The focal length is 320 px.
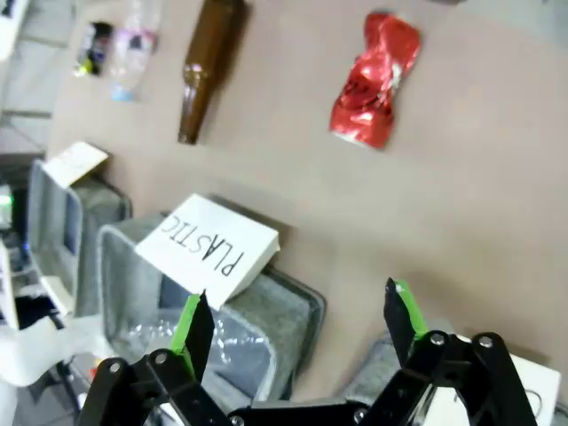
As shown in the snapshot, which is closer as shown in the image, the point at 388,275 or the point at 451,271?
the point at 451,271

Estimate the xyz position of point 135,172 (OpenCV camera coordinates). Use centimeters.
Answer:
(-23.9, -7.4, 47.8)

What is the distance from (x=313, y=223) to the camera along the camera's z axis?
342 mm

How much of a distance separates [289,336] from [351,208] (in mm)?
139

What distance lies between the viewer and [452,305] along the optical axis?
280 mm

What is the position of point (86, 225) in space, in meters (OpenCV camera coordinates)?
(-0.293, 0.010, 0.418)

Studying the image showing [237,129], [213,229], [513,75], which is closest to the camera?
[513,75]

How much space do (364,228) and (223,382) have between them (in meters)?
0.298

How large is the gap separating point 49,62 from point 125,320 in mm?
2766

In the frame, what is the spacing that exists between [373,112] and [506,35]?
16.8 centimetres

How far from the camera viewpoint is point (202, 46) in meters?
0.335

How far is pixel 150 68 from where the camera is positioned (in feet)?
1.456

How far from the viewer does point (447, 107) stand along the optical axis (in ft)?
0.867

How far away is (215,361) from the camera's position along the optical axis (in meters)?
0.425

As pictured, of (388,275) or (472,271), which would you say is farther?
(388,275)

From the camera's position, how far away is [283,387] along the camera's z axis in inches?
12.44

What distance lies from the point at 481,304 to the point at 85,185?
572mm

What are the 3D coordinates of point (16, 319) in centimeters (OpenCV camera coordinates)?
(-150.5, 56.0, 130.3)

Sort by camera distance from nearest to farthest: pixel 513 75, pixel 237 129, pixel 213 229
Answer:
pixel 513 75
pixel 213 229
pixel 237 129

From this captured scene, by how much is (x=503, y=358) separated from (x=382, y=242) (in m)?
0.231

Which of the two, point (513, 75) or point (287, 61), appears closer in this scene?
point (513, 75)

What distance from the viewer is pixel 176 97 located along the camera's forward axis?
420mm

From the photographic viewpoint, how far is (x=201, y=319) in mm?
127
